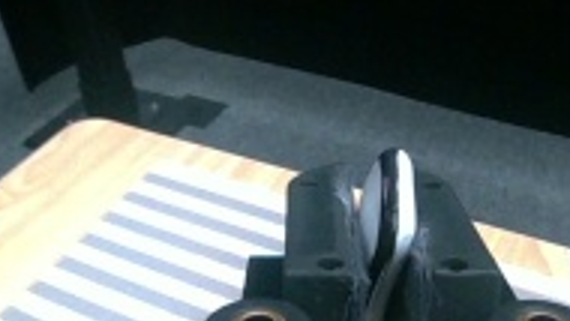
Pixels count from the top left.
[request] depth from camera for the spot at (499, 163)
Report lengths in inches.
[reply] 54.3
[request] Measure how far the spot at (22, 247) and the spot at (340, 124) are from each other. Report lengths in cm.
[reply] 114.1
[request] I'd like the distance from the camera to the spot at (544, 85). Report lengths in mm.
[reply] 1341
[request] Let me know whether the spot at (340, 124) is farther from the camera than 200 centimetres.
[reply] No.
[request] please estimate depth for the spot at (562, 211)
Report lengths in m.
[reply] 1.259
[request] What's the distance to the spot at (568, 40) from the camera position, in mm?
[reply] 1264
